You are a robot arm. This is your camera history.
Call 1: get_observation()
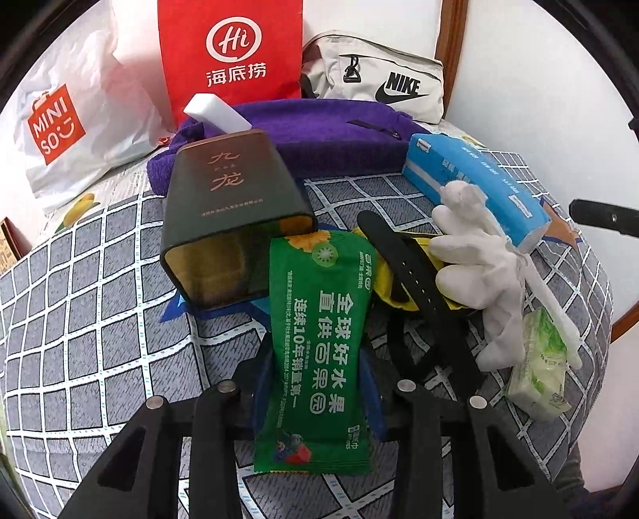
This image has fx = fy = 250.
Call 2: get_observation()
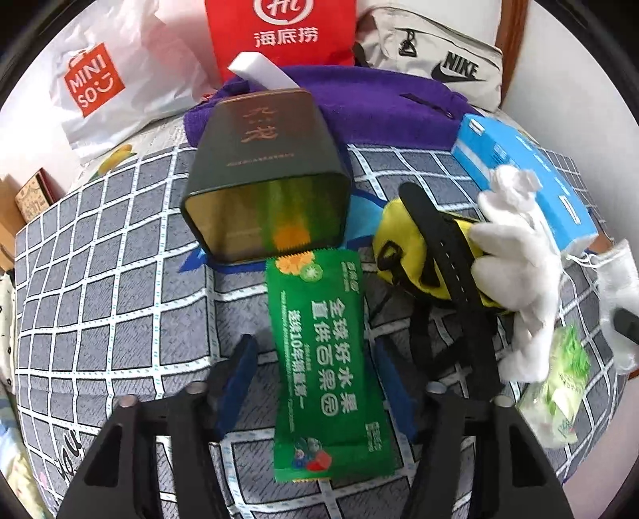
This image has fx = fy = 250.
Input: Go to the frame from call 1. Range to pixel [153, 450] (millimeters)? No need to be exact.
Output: 44mm
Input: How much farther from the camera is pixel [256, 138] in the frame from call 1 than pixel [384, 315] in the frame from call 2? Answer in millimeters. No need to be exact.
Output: 33mm
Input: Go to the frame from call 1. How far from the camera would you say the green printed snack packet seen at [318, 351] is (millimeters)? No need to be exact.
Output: 102mm
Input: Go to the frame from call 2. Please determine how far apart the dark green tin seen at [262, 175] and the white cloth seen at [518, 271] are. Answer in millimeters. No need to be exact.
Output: 125mm
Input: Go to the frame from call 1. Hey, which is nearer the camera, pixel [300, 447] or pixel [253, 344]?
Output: pixel [300, 447]
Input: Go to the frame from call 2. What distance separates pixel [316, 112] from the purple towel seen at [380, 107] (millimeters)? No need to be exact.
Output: 89mm
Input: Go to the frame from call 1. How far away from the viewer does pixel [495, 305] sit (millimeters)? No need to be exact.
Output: 107mm
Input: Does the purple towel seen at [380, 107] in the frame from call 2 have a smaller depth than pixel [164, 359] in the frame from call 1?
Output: no
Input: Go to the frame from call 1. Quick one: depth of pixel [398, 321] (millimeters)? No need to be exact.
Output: 144mm
